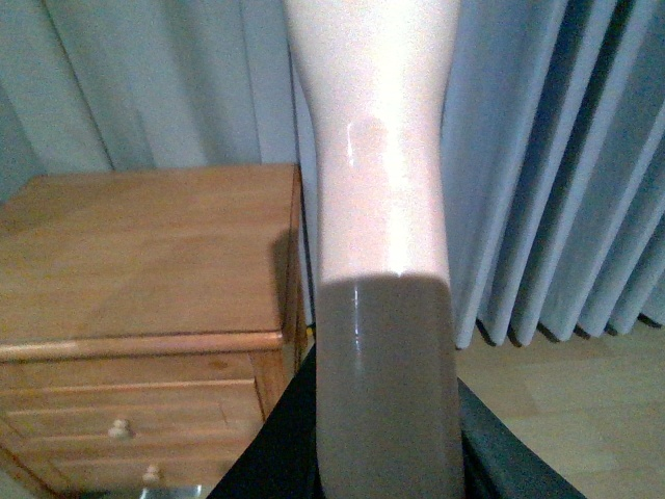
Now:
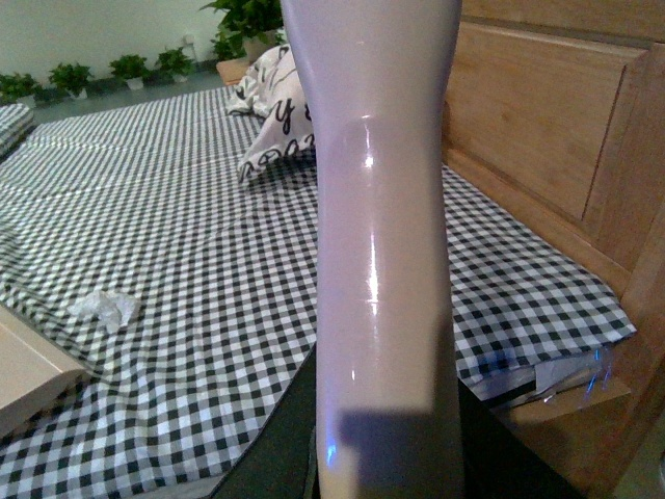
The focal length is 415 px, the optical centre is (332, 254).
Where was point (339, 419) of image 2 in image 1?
moved
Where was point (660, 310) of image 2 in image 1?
out of view
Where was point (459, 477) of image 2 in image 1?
on the gripper
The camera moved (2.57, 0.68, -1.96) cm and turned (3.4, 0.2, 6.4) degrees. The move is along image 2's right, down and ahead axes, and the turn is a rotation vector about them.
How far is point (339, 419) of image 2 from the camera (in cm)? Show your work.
Match in image 1: it moved, so can't triangulate
Depth by eye ~ 6.6 cm
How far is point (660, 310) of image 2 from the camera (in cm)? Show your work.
Match in image 1: out of view, so can't triangulate
Depth by eye ~ 43.3 cm
